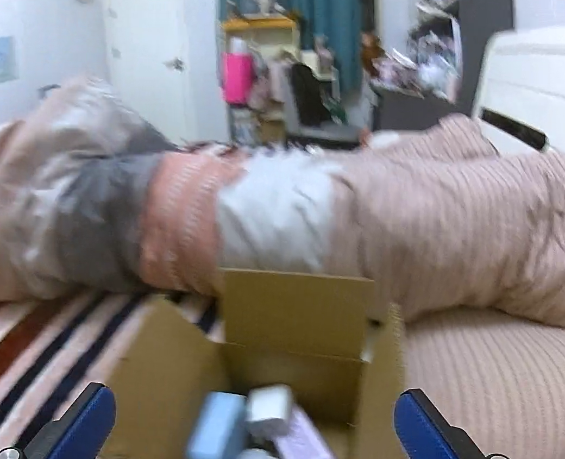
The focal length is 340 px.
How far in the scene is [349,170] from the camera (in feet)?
1.358

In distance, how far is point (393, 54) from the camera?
54.14 inches

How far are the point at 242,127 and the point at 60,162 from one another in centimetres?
249.7

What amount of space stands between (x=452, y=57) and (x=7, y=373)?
1.803 metres

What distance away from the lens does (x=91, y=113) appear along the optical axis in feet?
1.606

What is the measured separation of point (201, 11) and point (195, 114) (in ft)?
3.563

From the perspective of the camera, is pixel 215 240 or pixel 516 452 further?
pixel 215 240

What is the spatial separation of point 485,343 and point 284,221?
0.894ft

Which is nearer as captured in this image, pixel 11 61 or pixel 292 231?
pixel 292 231

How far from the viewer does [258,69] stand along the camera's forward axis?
2.598 meters

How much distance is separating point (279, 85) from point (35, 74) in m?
2.152

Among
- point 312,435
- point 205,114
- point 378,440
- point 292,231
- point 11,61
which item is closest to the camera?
point 378,440

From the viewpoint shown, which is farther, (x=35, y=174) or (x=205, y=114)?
(x=205, y=114)

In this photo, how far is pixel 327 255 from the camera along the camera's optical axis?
1.229 feet

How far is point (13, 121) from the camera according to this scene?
0.528 meters

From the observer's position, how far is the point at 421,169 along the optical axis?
0.391 meters

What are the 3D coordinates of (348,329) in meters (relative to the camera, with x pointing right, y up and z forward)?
(0.055, -0.080, 0.260)

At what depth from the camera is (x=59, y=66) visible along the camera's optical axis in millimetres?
2388

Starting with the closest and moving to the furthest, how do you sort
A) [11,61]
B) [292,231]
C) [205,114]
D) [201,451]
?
[201,451] → [292,231] → [11,61] → [205,114]

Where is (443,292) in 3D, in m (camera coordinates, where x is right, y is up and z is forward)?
(0.187, -0.065, 0.349)

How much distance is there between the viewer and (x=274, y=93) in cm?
255.6

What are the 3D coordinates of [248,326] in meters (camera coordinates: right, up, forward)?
(-0.029, -0.084, 0.278)

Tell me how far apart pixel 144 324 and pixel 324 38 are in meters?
2.899
